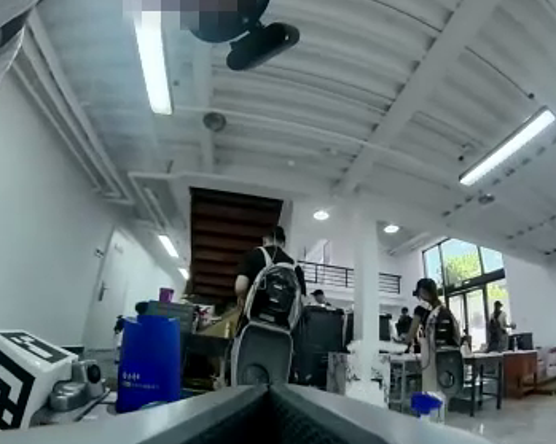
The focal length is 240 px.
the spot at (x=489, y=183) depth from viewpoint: 266.9 centimetres
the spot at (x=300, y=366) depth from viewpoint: 225.9 centimetres
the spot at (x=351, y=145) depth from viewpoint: 258.4 centimetres
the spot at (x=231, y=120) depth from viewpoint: 239.0 centimetres
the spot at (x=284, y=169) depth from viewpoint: 305.4 centimetres
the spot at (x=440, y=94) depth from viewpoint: 185.3 centimetres
